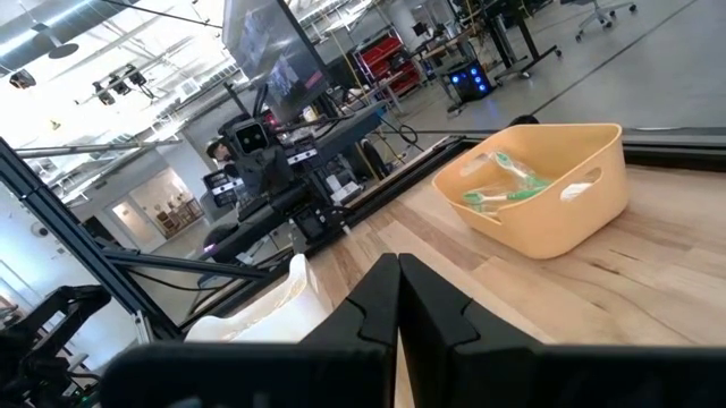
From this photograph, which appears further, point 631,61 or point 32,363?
point 631,61

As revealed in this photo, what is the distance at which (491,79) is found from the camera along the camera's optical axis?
399.8cm

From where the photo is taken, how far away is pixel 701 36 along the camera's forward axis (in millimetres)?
2616

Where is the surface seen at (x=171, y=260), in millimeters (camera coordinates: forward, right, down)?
(713, -373, 105)

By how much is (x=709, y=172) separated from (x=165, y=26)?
4830 mm

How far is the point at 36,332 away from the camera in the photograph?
2.218 ft

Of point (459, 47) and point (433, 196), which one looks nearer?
point (433, 196)

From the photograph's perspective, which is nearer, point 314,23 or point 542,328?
point 542,328

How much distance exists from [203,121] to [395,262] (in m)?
4.718

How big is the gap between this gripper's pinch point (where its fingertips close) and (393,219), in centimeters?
56.5

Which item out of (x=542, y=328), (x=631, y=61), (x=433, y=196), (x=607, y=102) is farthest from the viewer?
(x=631, y=61)

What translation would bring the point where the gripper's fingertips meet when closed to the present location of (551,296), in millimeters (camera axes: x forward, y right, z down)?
(208, 154, 60)

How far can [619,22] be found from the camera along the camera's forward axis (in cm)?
375.1

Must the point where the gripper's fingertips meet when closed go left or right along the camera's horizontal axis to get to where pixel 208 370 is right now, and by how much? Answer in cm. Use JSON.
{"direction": "left", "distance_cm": 2.5}

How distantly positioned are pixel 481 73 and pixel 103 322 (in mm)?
4607

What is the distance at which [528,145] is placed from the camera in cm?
47.4

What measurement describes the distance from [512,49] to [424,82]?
1.031m

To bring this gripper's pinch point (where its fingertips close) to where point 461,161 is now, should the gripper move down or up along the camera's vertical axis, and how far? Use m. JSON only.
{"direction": "up", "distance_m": 0.082}

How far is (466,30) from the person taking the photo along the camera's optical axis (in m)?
3.907

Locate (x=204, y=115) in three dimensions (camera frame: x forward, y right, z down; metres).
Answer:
(4.304, -1.861, -1.083)

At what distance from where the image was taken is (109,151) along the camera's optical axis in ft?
13.254

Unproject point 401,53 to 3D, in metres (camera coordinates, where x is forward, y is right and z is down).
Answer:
(4.429, 0.467, -1.854)

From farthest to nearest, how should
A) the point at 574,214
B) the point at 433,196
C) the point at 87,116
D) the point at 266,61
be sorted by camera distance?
the point at 87,116 > the point at 266,61 > the point at 433,196 > the point at 574,214

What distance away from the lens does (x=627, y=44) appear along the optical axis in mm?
3178

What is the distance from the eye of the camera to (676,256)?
282mm

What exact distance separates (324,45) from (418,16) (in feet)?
3.676

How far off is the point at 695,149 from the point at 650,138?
0.056 meters
